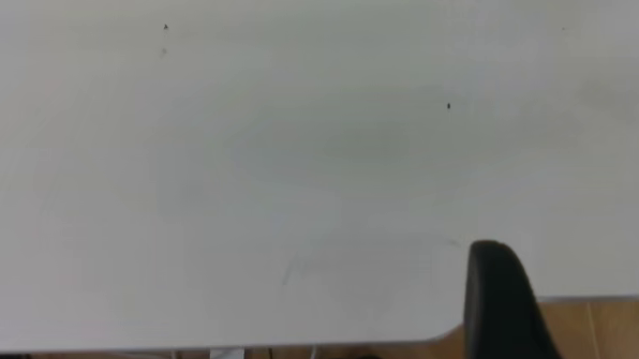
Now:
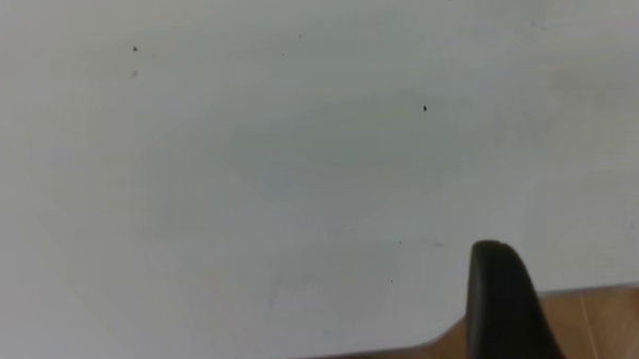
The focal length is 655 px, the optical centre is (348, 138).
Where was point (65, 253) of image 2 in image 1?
[85, 223]
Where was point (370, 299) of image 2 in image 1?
[379, 291]
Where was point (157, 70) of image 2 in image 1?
[186, 50]
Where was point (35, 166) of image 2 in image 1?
[62, 136]
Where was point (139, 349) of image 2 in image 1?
[151, 322]
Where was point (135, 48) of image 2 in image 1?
[166, 26]
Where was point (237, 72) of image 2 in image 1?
[264, 57]
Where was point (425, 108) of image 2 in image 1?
[448, 106]
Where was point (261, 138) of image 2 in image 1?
[283, 125]
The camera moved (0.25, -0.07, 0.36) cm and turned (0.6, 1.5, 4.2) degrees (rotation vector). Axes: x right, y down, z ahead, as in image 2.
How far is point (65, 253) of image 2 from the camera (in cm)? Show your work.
Same point in image 1: (85, 223)
Lens distortion: small
Corrected for the turn = (85, 223) rotated by (-0.6, -1.5, -4.2) degrees = (72, 251)
Shift in x = 72 - 65 = 7 px, too small to triangulate
Depth by eye ~ 42.7 cm
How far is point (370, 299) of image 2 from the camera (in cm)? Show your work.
Same point in image 1: (379, 291)
Lens distortion: small
Corrected for the turn = (379, 291) rotated by (-0.6, -1.5, -4.2) degrees = (373, 296)
Shift in x = 373 - 370 = 3 px, too small to triangulate
Depth by eye ~ 40.8 cm
